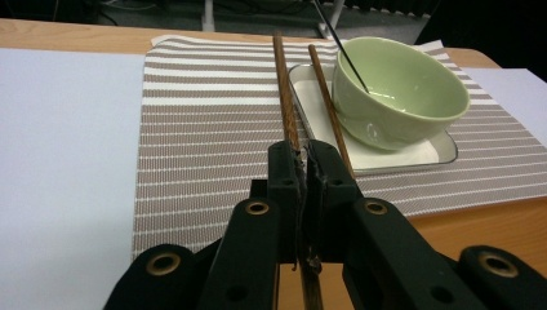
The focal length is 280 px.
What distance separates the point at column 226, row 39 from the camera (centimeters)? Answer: about 38.9 cm
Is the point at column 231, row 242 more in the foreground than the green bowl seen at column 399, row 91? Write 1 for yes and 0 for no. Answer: 1
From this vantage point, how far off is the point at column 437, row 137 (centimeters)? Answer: about 29.0 cm
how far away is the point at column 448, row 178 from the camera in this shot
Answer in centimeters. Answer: about 26.9 cm
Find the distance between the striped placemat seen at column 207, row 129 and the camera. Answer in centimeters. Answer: about 25.2 cm
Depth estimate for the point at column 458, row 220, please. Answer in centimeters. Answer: about 23.2 cm
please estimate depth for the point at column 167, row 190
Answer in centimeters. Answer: about 20.5 cm
